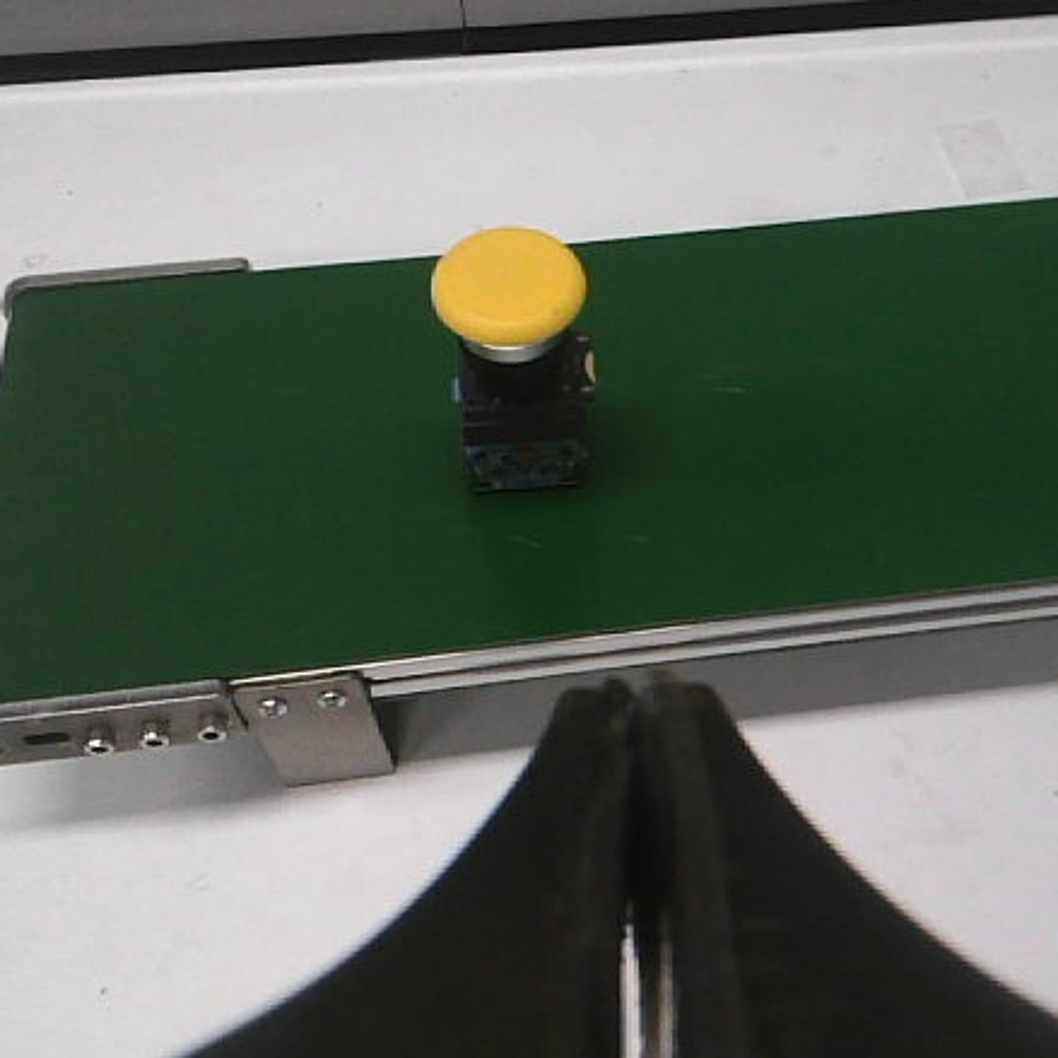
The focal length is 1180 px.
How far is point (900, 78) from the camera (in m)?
0.562
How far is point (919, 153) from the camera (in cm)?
53.3
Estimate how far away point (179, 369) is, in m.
0.370
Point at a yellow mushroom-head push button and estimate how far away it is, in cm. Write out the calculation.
Pixel: (507, 287)
Opposite edges: (458, 362), (590, 352)
Span in pixels = √((590 − 458)² + (362 − 352)²) = 132 px
Real span ≈ 3.5 cm
Depth = focal length × real span / span in pixels = 1180 × 3.5 / 132 = 31.3 cm
